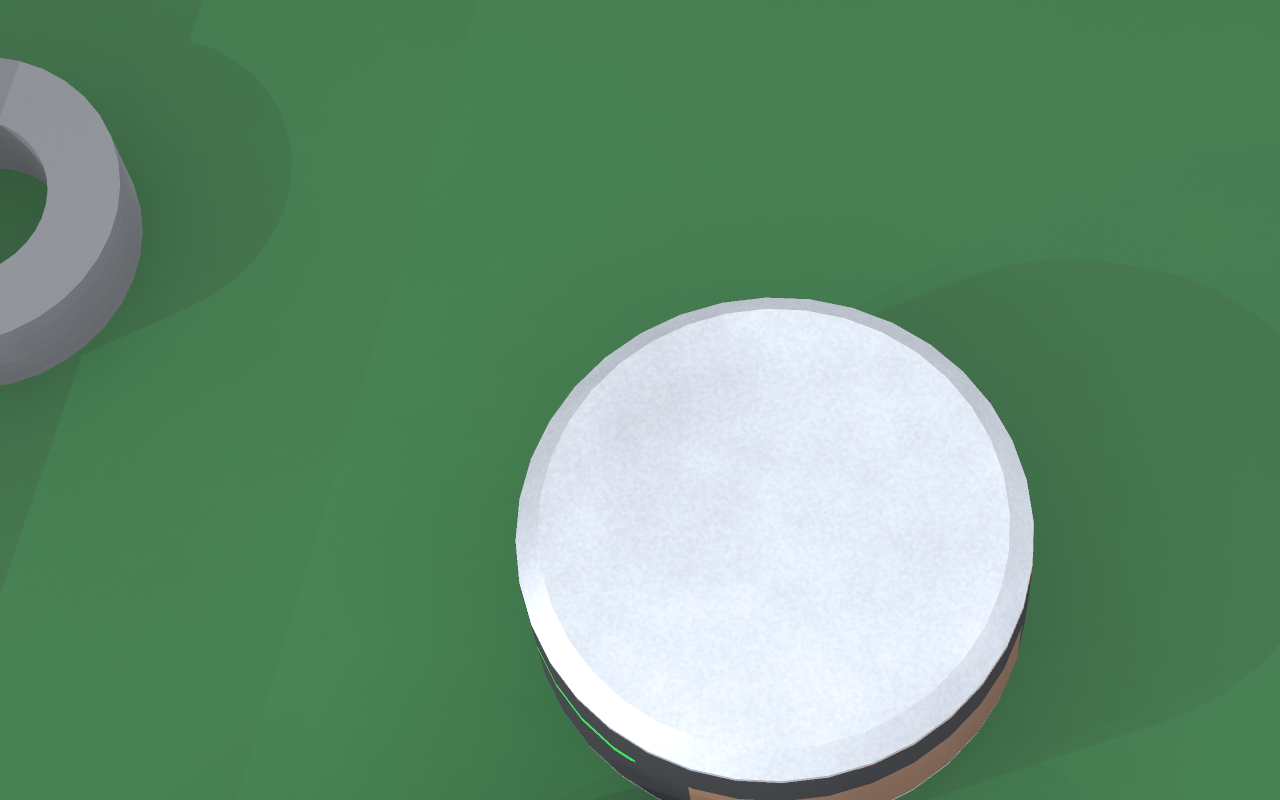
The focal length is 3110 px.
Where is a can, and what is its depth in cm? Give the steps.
Location: (776, 555)
Opposite edges: (516, 549), (1032, 549)
Apparent size = 1032 − 516 = 516 px
Physical size ≈ 8.4 cm
Distance from the camera = focal length × physical size / apparent size = 3110 × 8.4 / 516 = 50.6 cm
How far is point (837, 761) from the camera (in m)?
0.49
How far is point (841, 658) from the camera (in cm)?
49.7
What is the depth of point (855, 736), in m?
0.49
